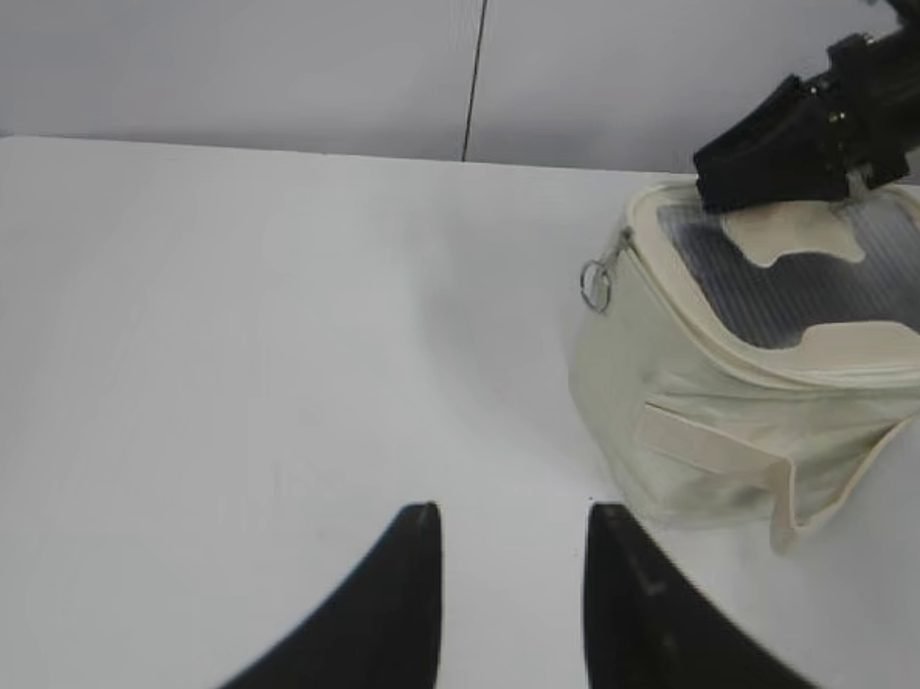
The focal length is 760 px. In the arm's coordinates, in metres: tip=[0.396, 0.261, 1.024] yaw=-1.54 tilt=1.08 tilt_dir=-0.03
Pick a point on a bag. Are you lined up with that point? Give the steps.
Bag: pixel (747, 388)
Going straight down, the gripper lands: below the image
Error right in the image ≈ 0.133 m
Error up in the image ≈ 0.171 m
Image right, in the arm's axes = (cos(yaw), sin(yaw)) = (cos(-1.54), sin(-1.54)) = (0.031, -1.000)
Image up, in the arm's axes = (-sin(yaw), cos(yaw)) = (1.000, 0.031)
Move = error right × image right + error up × image up = 0.133 × (0.031, -1.000) + 0.171 × (1.000, 0.031) = (0.175, -0.128) m
New position = tip + move = (0.396, 0.261) + (0.175, -0.128) = (0.571, 0.133) m
Length of the move = √(0.175² + (-0.128)²) = 0.217 m
Lined up (within 0.02 m)? 0.217 ≥ 0.02, so no
